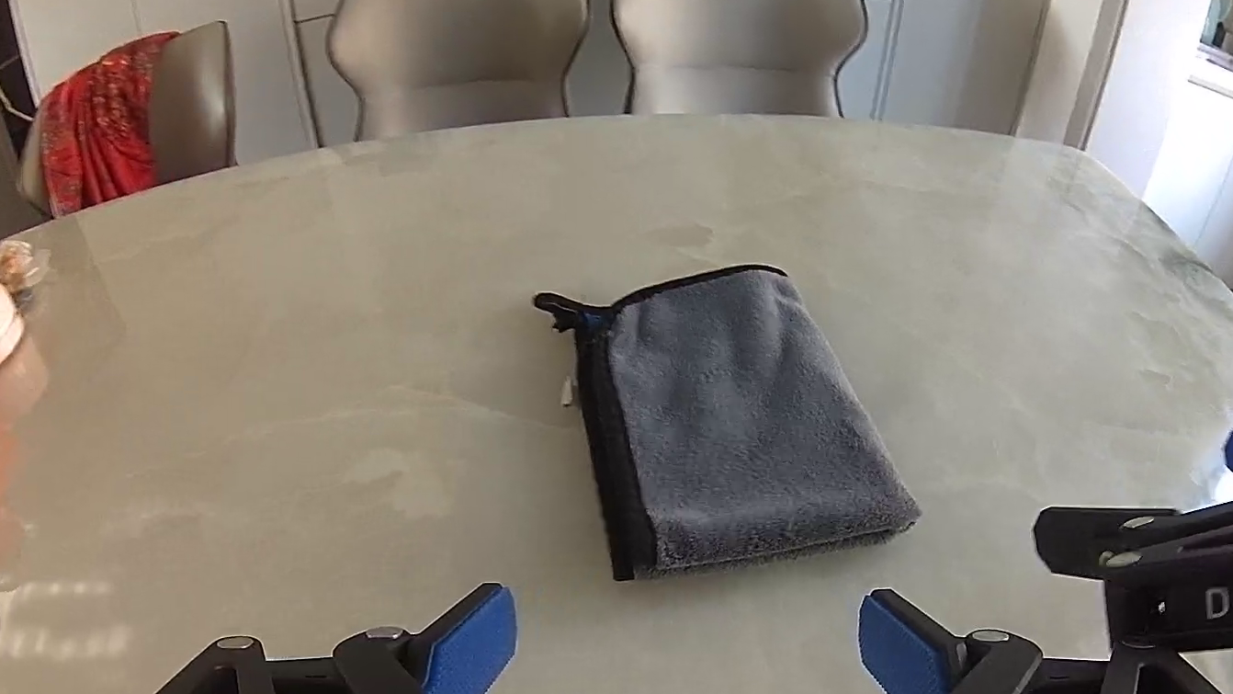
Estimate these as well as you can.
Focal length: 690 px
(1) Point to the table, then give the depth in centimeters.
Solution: (317, 369), 38.9 centimetres
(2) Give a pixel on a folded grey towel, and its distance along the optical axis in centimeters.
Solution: (744, 420), 34.8 centimetres
